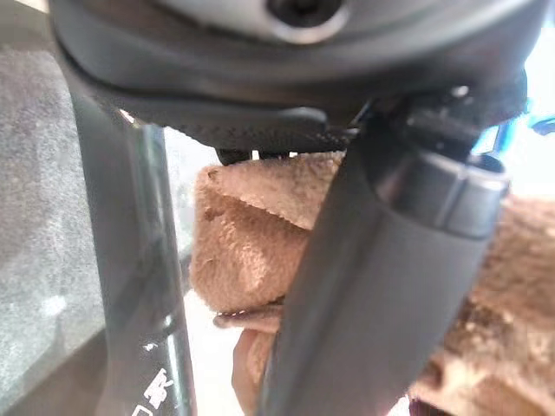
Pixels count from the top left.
Prompt: the surface at [523, 209] vs the surface at [480, 158], which is further away
Response: the surface at [523, 209]

Prompt: Which is nearer to the camera, would you say: the surface at [386, 299] or the surface at [342, 29]?
Response: the surface at [342, 29]

Prompt: Camera distance of the surface at [403, 279]?
Response: approx. 0.063 meters

Prompt: I'd like the distance from the camera to the surface at [177, 114].
Response: approx. 0.062 meters

Prompt: Distance of the surface at [177, 114] relative to the surface at [480, 158]?
Response: approx. 0.067 meters

Prompt: How far is the surface at [398, 384] from where the picture was taken?
Response: approx. 0.074 meters

